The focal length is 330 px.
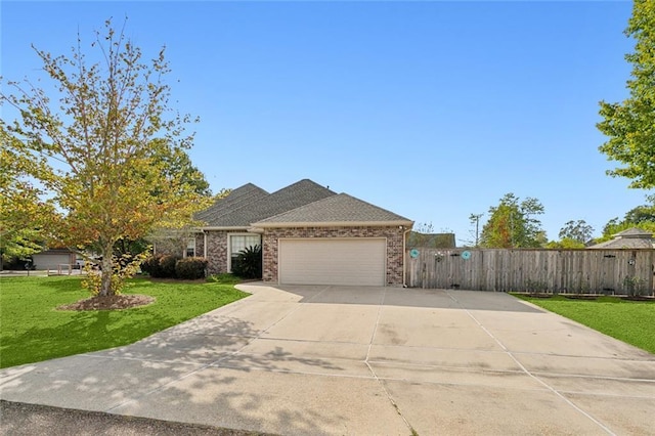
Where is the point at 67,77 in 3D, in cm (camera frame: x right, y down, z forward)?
(-675, -365, 849)

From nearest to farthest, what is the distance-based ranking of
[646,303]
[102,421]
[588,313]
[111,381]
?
1. [102,421]
2. [111,381]
3. [588,313]
4. [646,303]

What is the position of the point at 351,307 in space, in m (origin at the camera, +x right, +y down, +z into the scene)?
(0.66, 2.47, 9.05)

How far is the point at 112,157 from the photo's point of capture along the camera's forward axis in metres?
8.89

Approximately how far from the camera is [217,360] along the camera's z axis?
16.4 ft

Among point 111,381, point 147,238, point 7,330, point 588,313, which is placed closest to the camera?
point 111,381

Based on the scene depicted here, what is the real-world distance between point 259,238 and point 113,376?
11.9 m

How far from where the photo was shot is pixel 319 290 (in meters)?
12.1

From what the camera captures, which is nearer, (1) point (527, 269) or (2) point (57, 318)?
(2) point (57, 318)

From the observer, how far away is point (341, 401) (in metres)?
3.66

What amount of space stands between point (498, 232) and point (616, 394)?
95.3 feet

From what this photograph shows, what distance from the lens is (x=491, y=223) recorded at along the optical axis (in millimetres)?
33500

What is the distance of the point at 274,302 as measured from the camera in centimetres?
974

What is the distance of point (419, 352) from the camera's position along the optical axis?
546cm

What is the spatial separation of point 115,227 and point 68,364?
5572mm

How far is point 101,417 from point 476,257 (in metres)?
12.5

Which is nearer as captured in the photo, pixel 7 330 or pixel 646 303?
pixel 7 330

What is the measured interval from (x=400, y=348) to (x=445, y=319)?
2613mm

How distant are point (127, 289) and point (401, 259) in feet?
34.5

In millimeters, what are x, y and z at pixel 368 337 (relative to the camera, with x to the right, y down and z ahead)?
(801, 2304, 6328)

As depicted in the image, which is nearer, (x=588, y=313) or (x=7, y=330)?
(x=7, y=330)

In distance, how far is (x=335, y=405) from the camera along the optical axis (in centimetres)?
356

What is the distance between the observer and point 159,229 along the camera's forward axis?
15156mm
